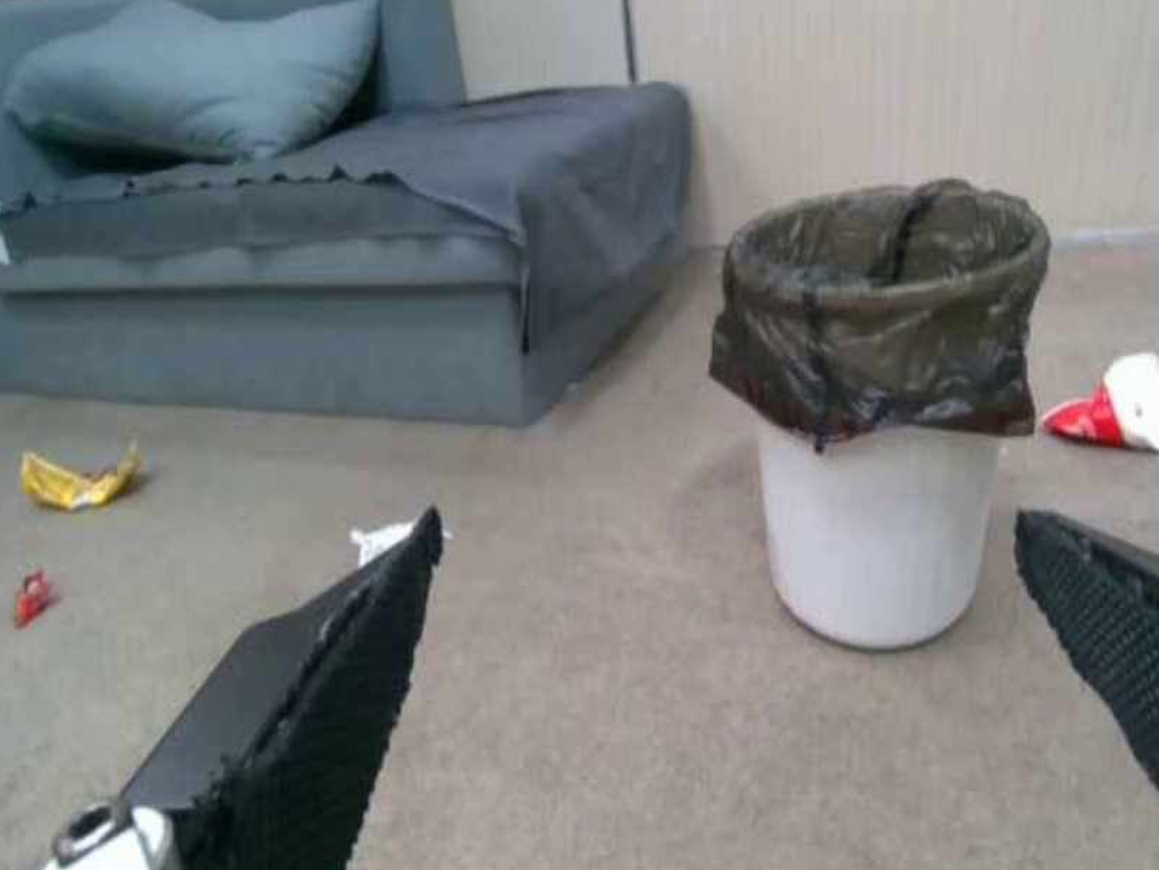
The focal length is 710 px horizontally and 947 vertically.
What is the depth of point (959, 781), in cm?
51.6
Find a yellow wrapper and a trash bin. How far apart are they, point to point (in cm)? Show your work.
Yellow wrapper: pixel (63, 488), depth ≈ 109.9 cm
Trash bin: pixel (874, 321), depth ≈ 50.5 cm
Offset across the image ≈ 109.7 cm
Depth offset = 109.9 - 50.5 = 59.4 cm
Total distance = √(offset across the image² + depth offset²) = √(109.7² + 59.4²) = 124.7 cm
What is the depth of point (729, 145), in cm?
162.8
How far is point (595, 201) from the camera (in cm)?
113.2
